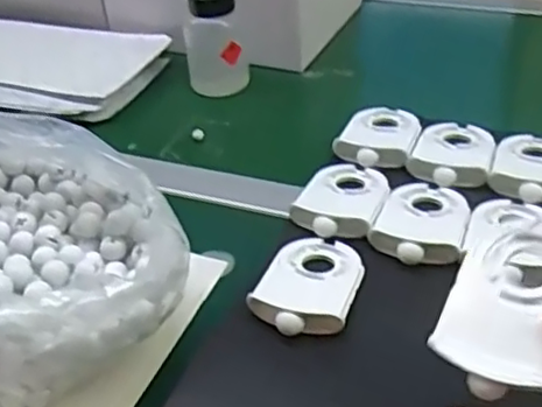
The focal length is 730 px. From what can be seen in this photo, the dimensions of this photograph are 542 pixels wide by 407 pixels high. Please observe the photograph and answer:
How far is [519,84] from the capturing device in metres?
1.920

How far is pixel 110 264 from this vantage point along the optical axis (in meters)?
0.455

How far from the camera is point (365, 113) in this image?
620mm

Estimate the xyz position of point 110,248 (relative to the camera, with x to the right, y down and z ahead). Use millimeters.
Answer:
(-102, 29, 457)

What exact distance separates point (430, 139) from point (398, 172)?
49mm

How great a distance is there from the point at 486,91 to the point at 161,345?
5.542ft

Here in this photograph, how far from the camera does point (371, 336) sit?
425 mm

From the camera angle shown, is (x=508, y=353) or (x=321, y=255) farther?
(x=321, y=255)

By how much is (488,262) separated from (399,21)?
1.687 metres

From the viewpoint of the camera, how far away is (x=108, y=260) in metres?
0.456

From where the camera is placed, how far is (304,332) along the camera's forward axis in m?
0.422

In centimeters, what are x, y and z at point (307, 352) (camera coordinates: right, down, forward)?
(2.1, 8.6, 42.0)

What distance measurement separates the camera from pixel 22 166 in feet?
1.674

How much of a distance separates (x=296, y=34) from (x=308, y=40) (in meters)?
0.030

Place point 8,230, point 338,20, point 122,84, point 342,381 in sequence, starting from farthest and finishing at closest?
point 338,20 → point 122,84 → point 8,230 → point 342,381

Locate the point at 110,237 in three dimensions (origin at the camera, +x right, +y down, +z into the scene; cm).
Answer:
(-10.3, 2.2, 46.0)

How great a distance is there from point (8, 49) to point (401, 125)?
0.459m

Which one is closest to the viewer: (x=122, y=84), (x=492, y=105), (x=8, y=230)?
(x=8, y=230)

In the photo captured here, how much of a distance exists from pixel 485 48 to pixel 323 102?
4.280 feet

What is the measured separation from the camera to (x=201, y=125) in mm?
699

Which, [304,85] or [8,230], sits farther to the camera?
[304,85]

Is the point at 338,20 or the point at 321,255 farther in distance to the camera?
the point at 338,20

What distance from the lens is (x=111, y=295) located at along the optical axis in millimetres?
375
